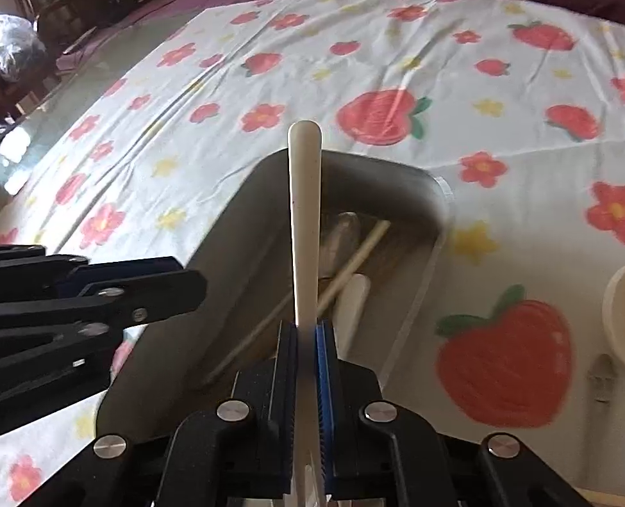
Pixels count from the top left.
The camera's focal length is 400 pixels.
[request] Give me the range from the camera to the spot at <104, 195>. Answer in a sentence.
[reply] Its depth is about 36.1 cm.
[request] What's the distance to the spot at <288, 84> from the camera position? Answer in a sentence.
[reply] It's about 38.8 cm away.
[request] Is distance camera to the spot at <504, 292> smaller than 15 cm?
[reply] Nope
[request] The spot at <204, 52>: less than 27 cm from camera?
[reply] Nope
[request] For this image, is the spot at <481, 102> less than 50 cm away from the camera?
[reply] Yep
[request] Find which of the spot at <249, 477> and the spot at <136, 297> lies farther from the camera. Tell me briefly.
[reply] The spot at <136, 297>, by depth.
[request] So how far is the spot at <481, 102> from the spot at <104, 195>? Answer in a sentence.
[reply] It comes to 37.2 cm.
